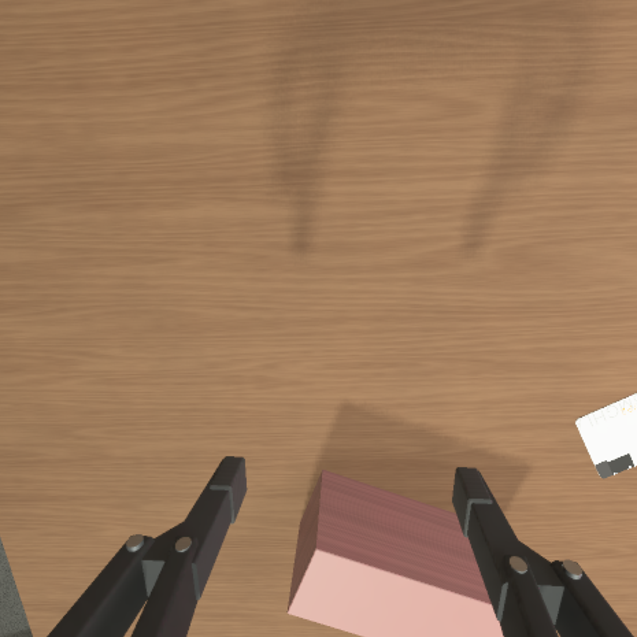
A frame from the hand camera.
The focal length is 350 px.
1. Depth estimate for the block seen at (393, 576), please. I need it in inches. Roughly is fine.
8
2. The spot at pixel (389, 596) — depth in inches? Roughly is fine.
8
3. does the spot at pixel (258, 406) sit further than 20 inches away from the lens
No
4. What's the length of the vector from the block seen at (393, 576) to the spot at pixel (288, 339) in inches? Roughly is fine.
6
